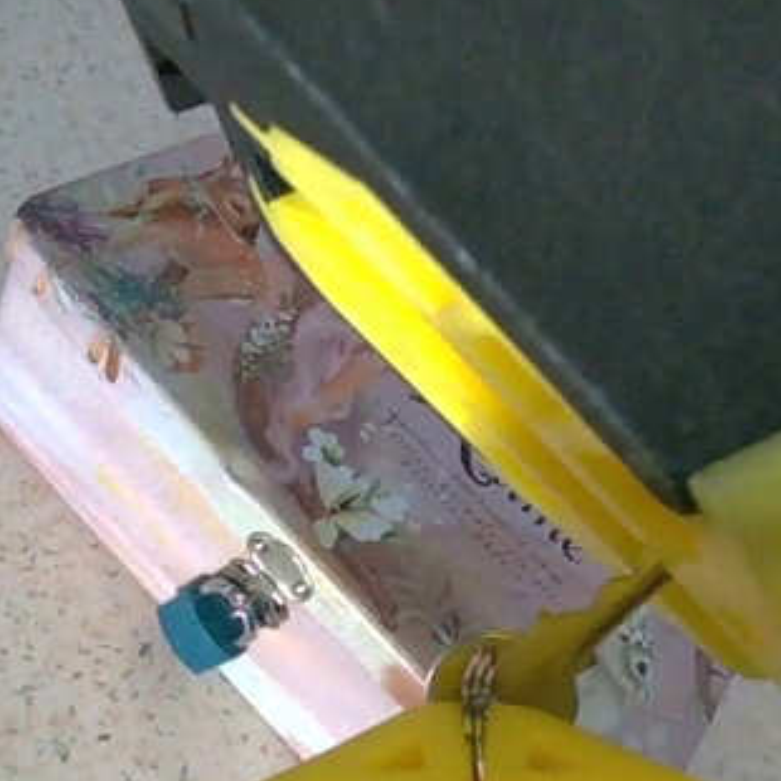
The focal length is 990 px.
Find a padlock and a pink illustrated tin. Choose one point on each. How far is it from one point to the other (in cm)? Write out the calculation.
Padlock: at (217, 613), depth ≈ 27.9 cm
Pink illustrated tin: at (147, 346), depth ≈ 26.4 cm
Gap in the image plane ≈ 7.6 cm
Depth gap = 27.9 − 26.4 = 1.5 cm
Distance = √(gap in the image plane² + depth gap²) = √(7.6² + 1.5²) = 7.7 cm
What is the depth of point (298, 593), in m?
0.261
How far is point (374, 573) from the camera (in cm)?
26.4
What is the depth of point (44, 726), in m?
0.280
